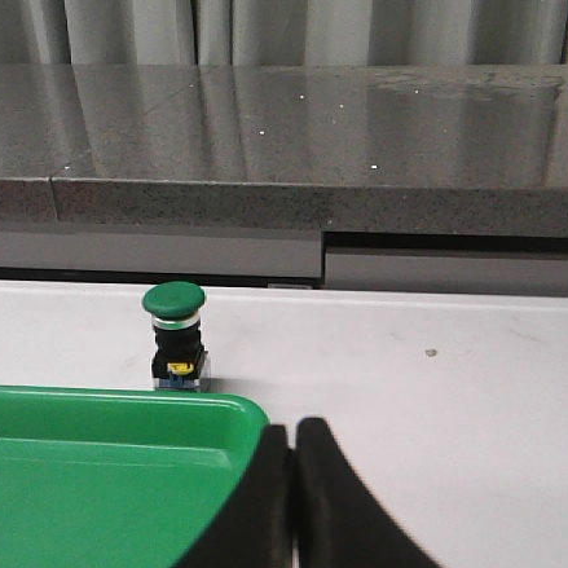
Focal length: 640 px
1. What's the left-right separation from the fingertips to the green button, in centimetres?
The horizontal offset in the image from the tool tip to the green button is 7.6 centimeters left.
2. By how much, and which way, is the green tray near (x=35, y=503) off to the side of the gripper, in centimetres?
Lining my fingers up with the green tray takes a sideways move of 13.9 centimeters left.
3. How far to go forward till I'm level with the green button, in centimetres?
Along the gripper's pointing direction, the green button lies ahead of the fingertips by 26.0 centimeters.
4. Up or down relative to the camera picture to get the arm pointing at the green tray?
To aim directly at the green tray, the end effector must shift, in its own camera frame, down.
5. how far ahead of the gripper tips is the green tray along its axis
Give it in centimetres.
Only counting the approach direction, the green tray is forward of the fingertip plane by 18.2 centimeters.
